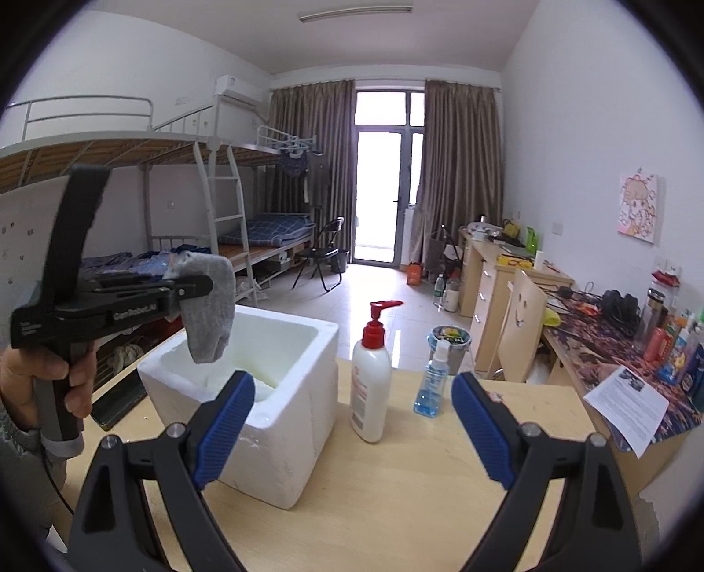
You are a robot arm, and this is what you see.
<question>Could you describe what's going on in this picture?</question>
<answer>A hand-held gripper is being used at a light wooden table in a dorm-like room, while a second black gripper holds a grey cloth over a white foam box. Two bottles stand on the table beside the box. Behind them are a metal bunk bed, a bright glass door between curtains, and cluttered desks along the right wall.</answer>
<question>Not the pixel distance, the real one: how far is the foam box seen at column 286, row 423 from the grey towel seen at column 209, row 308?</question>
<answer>Somewhere around 4.9 inches.</answer>
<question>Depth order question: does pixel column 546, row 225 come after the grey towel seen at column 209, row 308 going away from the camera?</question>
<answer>yes</answer>
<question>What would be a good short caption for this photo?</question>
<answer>Grey cloth held over a foam box</answer>
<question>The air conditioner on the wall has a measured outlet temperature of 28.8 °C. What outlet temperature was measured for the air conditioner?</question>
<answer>28.8 °C</answer>
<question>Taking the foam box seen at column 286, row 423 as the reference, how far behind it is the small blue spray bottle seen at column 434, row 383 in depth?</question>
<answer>6.7 inches.</answer>
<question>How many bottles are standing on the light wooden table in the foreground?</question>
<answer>There are two bottles standing on it.</answer>
